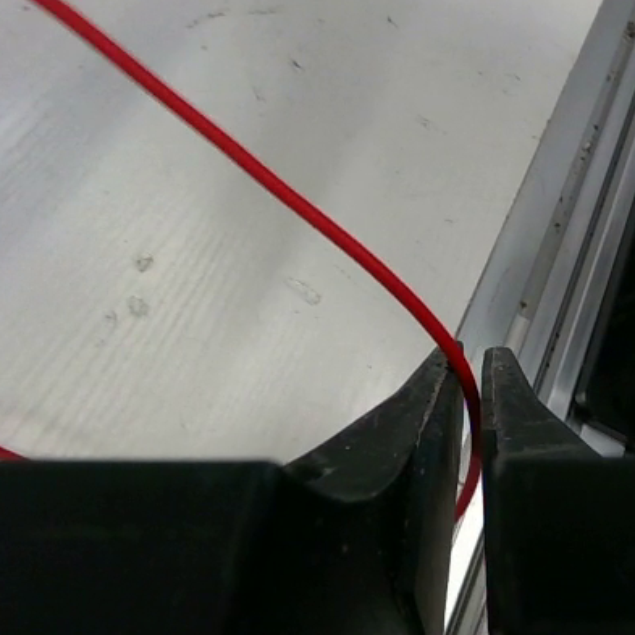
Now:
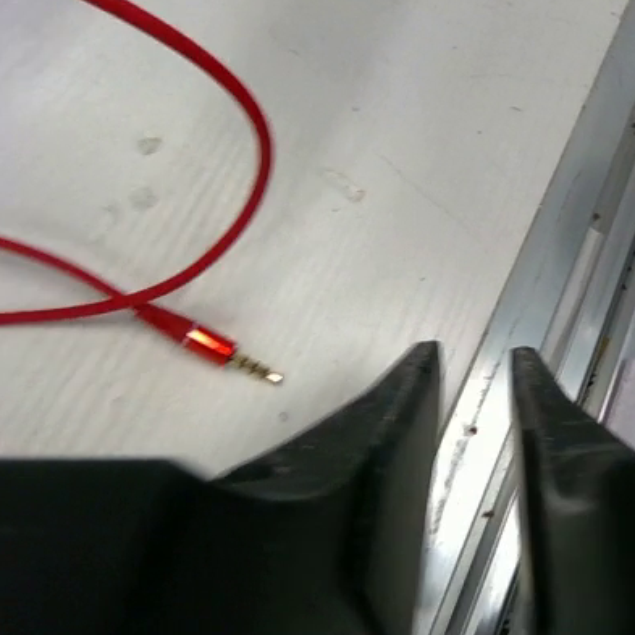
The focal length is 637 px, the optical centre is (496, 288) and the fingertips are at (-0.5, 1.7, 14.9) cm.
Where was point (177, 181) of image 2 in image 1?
[166, 293]
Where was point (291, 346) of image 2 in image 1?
[258, 428]
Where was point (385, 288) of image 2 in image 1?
[337, 376]
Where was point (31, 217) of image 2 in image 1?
[46, 326]
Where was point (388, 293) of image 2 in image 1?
[340, 380]
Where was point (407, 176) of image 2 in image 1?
[357, 282]
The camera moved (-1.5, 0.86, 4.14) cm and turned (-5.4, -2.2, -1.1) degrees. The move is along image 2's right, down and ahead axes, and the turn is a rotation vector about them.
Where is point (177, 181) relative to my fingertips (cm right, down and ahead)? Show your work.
Same point in image 1: (166, 293)
Lens distortion: small
Corrected for the turn = (166, 293) rotated by (5.4, 2.2, 1.1) degrees = (196, 227)
Disparity in y = 227 − 181 = 46 px
Pixels from centre = 227 − 288 = -61 px
Depth = (focal length × move down − pixels from centre × move ahead) / disparity = (637 × 0.86 − (-61) × 4.14) / 46 = (547.82 − (-252.54)) / 46 = 800.36 / 46 = 17.4 cm
Right of the camera = (x − centre x) × depth / focal length = (177 − 496) × 17.4 / 637 = -8.7 cm
Down from the camera = (y − centre y) × depth / focal length = (181 − 288) × 17.4 / 637 = -2.9 cm
From the fingertips = (right, down, depth) − fingertips = (-8.7, -2.9, 17.4) − (-0.5, 1.7, 14.9) = (-8.2, -4.6, 2.5) cm
Between the fingers? no
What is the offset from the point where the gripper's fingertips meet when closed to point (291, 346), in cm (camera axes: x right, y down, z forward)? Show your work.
Same point in image 1: (258, 428)
Lens distortion: small
Corrected for the turn = (258, 428) rotated by (5.4, 2.2, 1.1) degrees = (287, 361)
Disparity in y = 361 − 346 = 15 px
Pixels from centre = 361 − 288 = 73 px
Depth = (focal length × move down − pixels from centre × move ahead) / disparity = (637 × 0.86 − 73 × 4.14) / 15 = (547.82 − 302.22) / 15 = 245.6 / 15 = 16.4 cm
Right of the camera = (x − centre x) × depth / focal length = (291 − 496) × 16.4 / 637 = -5.3 cm
Down from the camera = (y − centre y) × depth / focal length = (346 − 288) × 16.4 / 637 = 1.5 cm
From the fingertips = (right, down, depth) − fingertips = (-5.3, 1.5, 16.4) − (-0.5, 1.7, 14.9) = (-4.8, -0.2, 1.5) cm
Between the fingers? maybe
